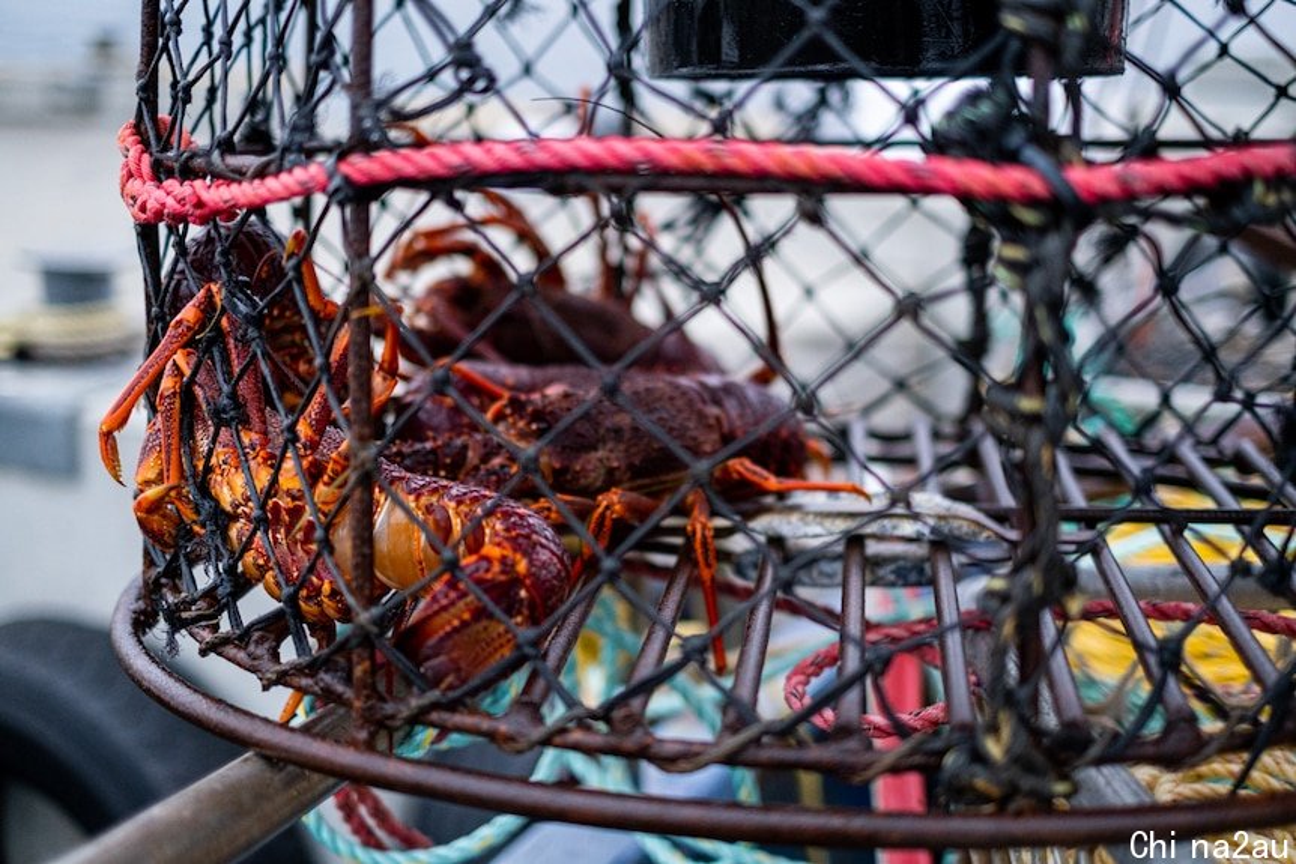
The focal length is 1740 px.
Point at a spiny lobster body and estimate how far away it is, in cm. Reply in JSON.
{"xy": [316, 501], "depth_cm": 82.3}
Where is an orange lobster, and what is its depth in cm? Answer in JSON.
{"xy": [612, 444], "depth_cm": 111.0}
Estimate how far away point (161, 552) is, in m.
0.895
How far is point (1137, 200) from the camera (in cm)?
69.2
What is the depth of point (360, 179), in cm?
72.8
